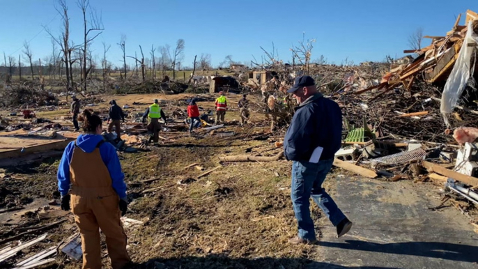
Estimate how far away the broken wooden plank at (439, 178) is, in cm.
561.5
